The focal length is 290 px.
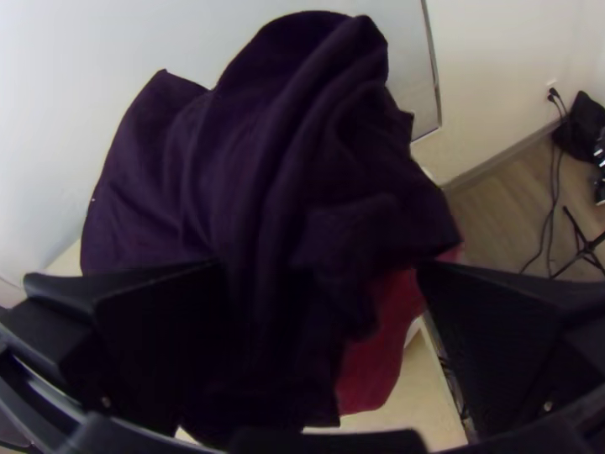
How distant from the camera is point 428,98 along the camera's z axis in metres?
0.640

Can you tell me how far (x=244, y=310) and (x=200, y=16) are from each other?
18.70 inches

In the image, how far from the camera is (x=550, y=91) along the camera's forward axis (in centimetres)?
69.2

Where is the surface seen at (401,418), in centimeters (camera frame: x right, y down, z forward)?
(8.7, 18.7, 22.0)

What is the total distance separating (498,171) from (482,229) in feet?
0.966

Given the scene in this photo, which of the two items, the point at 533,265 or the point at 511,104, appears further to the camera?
the point at 533,265

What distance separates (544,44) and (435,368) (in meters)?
0.950

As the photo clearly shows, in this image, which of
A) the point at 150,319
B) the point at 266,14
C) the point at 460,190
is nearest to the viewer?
the point at 150,319

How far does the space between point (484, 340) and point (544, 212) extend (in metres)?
1.290

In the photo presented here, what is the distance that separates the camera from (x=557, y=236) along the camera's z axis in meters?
0.854

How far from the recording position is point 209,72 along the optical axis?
453 mm

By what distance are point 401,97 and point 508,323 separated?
682 mm

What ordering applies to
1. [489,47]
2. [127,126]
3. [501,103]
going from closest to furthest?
[127,126], [489,47], [501,103]

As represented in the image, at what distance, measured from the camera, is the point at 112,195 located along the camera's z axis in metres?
0.166

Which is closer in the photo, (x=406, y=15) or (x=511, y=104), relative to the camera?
(x=406, y=15)

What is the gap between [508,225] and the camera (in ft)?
3.205

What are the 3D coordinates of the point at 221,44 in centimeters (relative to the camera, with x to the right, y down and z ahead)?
(-14.9, -30.7, 41.3)

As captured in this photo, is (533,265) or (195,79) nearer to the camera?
(195,79)

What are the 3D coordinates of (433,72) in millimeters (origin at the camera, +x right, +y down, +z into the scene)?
(310, -366, 568)

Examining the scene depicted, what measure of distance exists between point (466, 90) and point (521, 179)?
65.6 centimetres

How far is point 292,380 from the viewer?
0.321 feet

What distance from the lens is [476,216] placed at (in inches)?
41.29

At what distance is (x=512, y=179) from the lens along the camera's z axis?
1.020 meters
